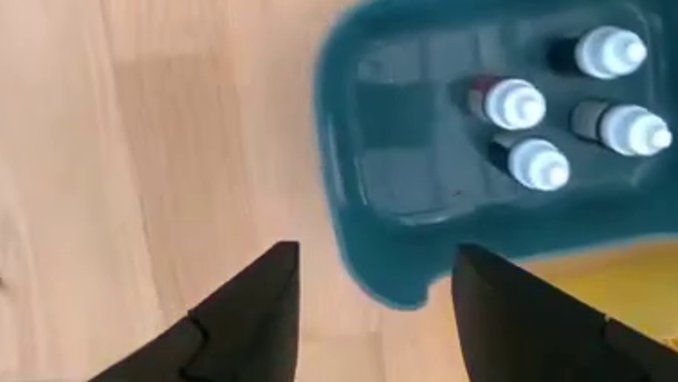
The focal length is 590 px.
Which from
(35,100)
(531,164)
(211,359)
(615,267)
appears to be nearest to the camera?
(211,359)

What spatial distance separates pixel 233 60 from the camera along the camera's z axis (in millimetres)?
230

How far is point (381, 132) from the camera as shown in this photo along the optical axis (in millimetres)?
238

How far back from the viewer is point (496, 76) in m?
0.230

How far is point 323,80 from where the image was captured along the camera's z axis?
0.582 feet

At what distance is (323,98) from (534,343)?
0.120m

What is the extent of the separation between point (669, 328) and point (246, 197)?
16.8 centimetres

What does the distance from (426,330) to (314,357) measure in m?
0.051

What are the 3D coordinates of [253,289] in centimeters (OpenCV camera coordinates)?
(-1.2, 1.4, 8.3)

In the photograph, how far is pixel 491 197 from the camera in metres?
0.248

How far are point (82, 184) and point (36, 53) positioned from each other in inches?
2.16

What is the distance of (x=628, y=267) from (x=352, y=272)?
143 mm

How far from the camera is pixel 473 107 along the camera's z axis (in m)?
0.232

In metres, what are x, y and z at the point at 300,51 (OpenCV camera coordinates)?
(-0.016, -0.056, 0.231)

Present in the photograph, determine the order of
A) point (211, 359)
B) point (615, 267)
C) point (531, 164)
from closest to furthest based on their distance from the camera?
1. point (211, 359)
2. point (531, 164)
3. point (615, 267)

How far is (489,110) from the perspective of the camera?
0.209 metres

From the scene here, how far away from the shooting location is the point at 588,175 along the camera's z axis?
24.8 centimetres

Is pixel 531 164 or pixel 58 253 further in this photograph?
pixel 58 253

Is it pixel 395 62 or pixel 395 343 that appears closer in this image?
pixel 395 62

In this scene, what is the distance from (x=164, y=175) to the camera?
240 mm

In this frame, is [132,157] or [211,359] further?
[132,157]

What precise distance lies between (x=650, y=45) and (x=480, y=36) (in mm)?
69

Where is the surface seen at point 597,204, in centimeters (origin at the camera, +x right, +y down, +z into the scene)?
(10.6, 0.5, 24.2)
